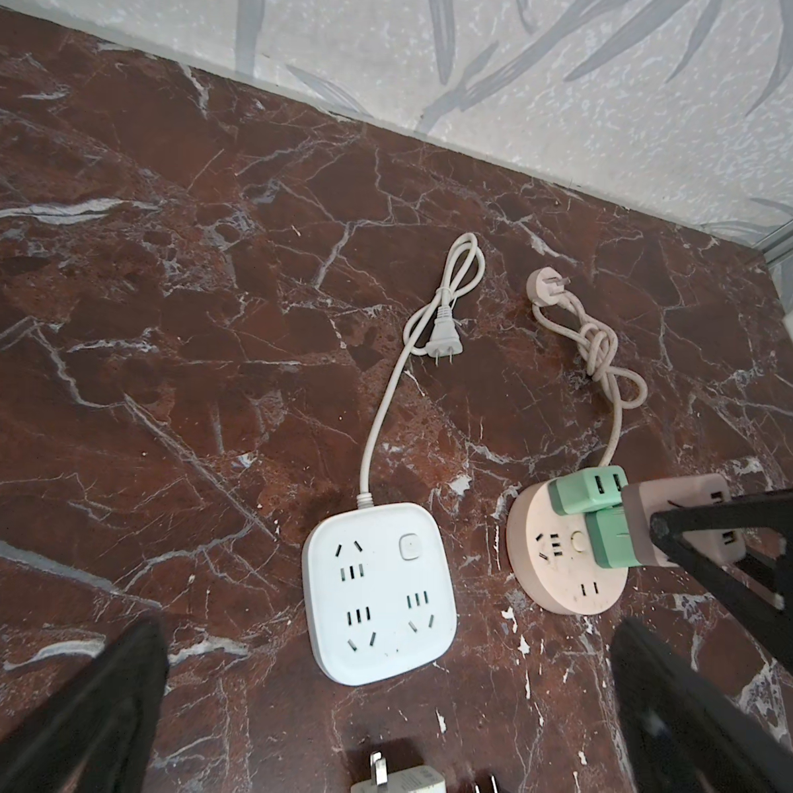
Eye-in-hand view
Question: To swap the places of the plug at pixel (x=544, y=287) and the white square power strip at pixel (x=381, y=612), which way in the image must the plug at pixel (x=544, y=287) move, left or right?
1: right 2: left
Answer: 2: left

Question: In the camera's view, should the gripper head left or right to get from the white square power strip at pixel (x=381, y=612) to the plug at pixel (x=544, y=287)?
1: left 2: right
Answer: 2: right

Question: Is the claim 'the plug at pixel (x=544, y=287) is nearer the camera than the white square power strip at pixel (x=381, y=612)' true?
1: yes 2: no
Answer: 2: no

